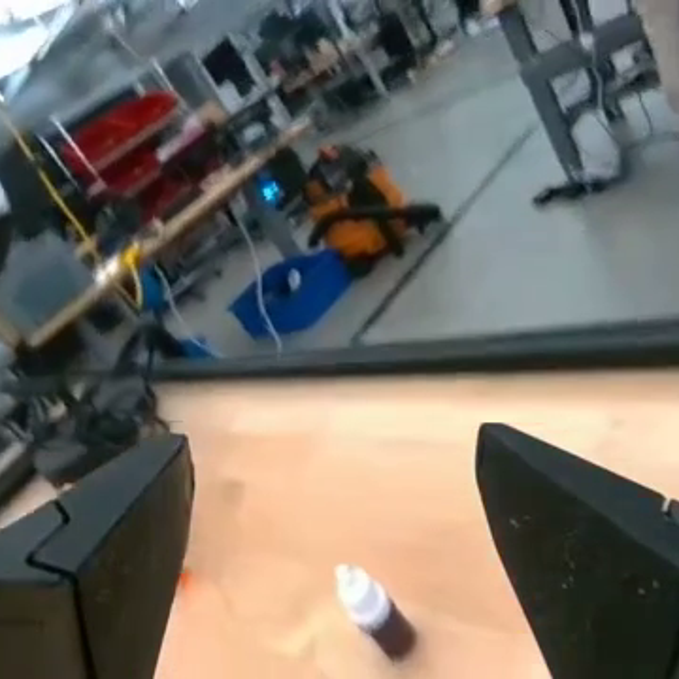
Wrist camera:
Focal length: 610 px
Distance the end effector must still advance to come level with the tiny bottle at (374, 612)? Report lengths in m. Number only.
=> 0.098
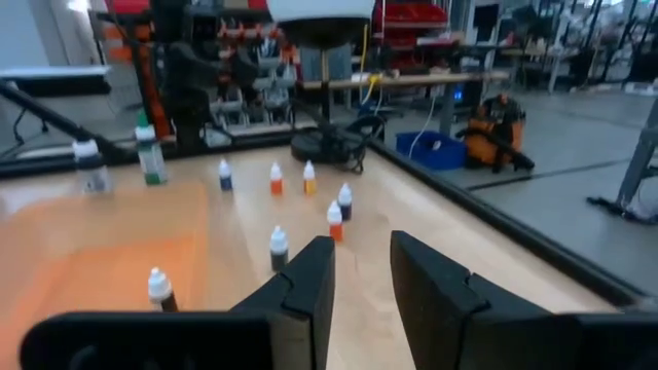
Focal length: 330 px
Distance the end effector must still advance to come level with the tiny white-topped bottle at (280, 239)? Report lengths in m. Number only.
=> 0.200
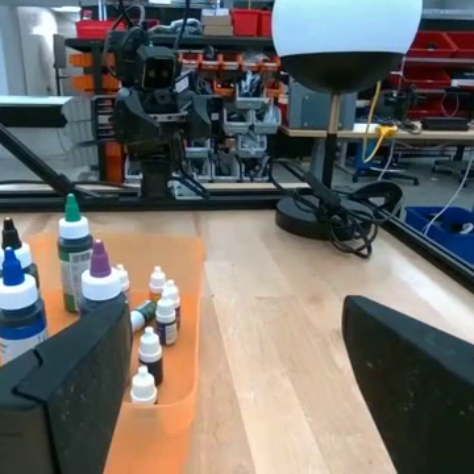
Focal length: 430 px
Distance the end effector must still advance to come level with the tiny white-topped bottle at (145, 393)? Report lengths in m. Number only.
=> 0.129
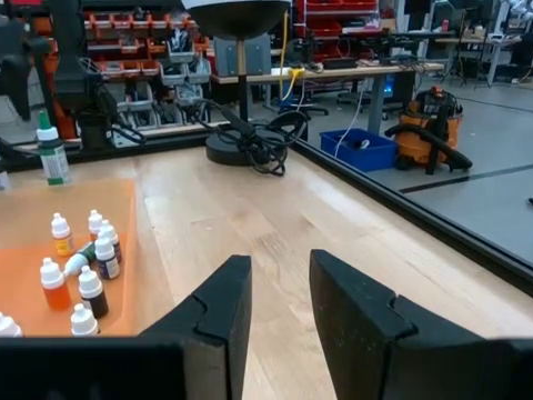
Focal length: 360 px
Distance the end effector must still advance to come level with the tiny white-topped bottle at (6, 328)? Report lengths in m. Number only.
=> 0.101
